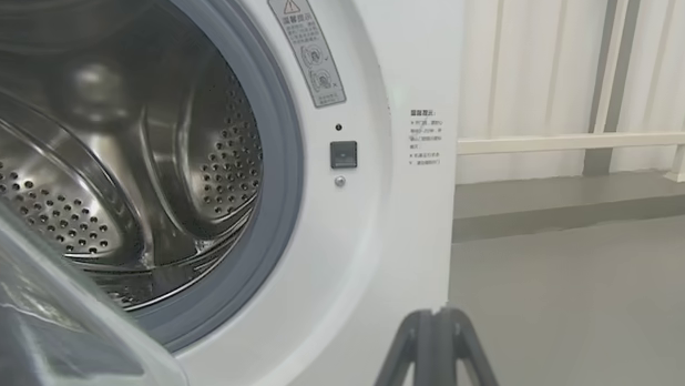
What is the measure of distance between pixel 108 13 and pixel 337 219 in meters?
0.355

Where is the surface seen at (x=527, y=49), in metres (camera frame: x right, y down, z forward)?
(0.474, -0.372, 1.388)

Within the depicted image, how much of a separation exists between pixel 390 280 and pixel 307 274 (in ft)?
0.228

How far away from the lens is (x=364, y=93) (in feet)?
1.400

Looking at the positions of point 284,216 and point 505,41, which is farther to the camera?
point 505,41

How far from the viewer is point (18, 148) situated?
665 millimetres

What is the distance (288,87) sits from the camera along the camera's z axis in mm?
416

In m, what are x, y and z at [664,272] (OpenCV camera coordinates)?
(0.748, 0.185, 1.171)

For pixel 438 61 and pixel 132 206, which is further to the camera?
pixel 132 206

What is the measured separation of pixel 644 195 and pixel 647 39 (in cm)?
44.3

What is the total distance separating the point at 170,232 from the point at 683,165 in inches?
58.94

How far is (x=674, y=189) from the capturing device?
1515 mm

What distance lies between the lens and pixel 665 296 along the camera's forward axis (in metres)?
1.075

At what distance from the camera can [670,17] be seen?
1.346 metres

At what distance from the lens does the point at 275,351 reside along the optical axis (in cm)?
48.3

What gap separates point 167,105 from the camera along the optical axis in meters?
0.700

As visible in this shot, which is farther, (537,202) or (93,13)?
(537,202)

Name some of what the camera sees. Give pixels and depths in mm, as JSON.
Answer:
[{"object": "grey sticker", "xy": [308, 50], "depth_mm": 408}]
